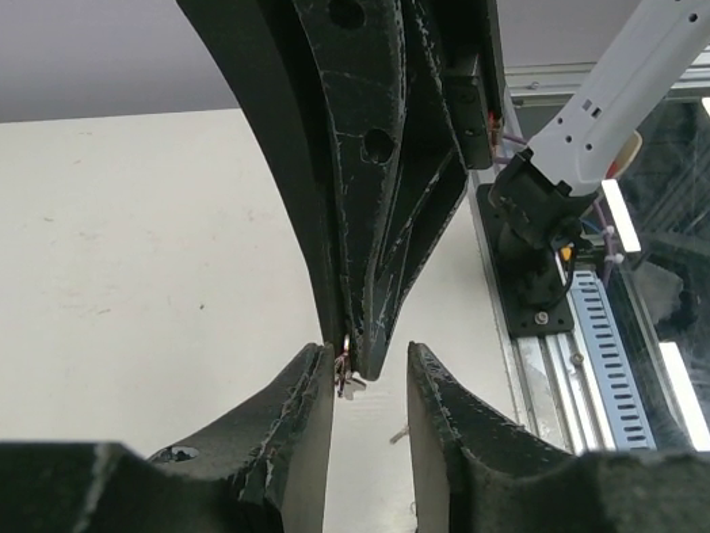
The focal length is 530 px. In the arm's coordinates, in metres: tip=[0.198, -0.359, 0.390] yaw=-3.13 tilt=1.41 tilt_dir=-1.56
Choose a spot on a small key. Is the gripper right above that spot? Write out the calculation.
Small key: pixel (346, 384)
Going straight down, the gripper lands at: (370, 385)
Offset right in the picture ≈ -0.008 m
Offset up in the picture ≈ 0.003 m
Picture right, in the arm's axes = (cos(yaw), sin(yaw)) = (cos(-3.13), sin(-3.13)) = (-1.000, -0.012)
Picture up, in the arm's axes = (-sin(yaw), cos(yaw)) = (0.012, -1.000)
Move = offset right × picture right + offset up × picture up = -0.008 × (-1.000, -0.012) + 0.003 × (0.012, -1.000) = (0.008, -0.003) m
Target = tip + move = (0.198, -0.359) + (0.008, -0.003) = (0.206, -0.362) m
Distance to move = √(0.008² + (-0.003)²) = 0.009 m
Lined up (within 0.02 m)? 0.009 < 0.02, so yes
